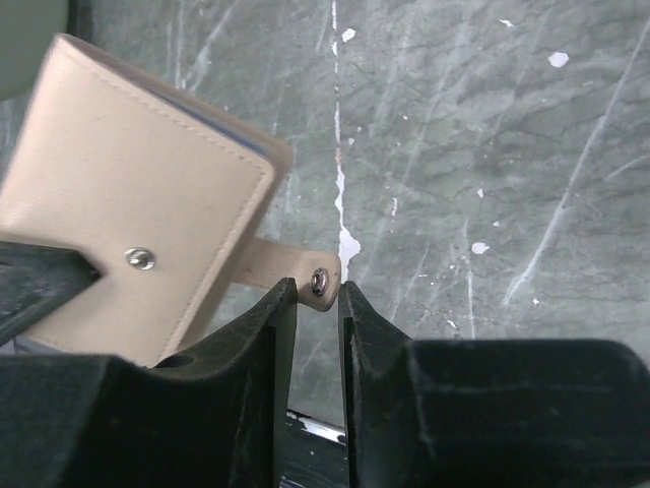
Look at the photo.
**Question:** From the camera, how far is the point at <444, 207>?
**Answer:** 21.7 cm

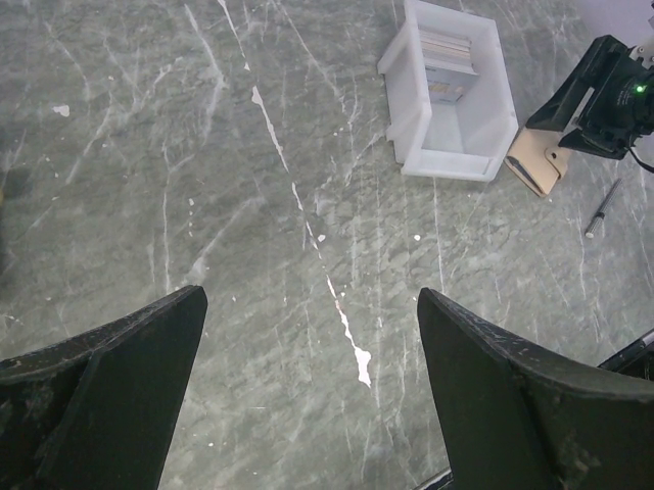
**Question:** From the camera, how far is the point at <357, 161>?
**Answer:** 44.1 cm

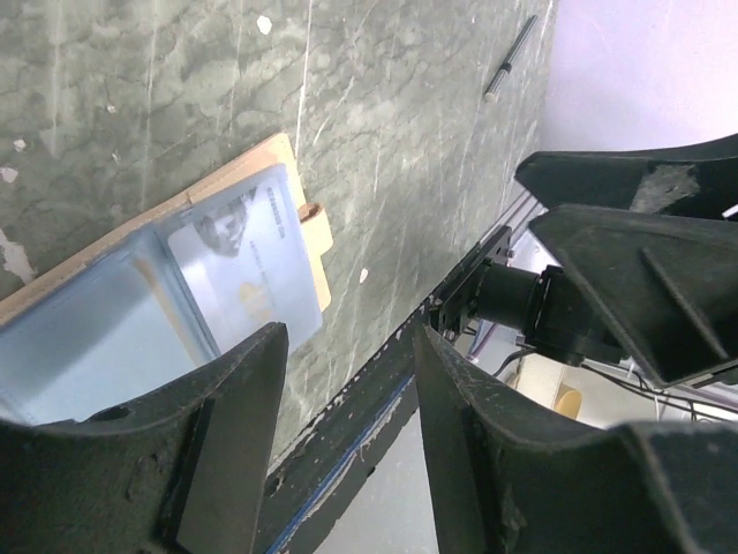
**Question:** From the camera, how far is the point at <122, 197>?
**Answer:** 15.3 cm

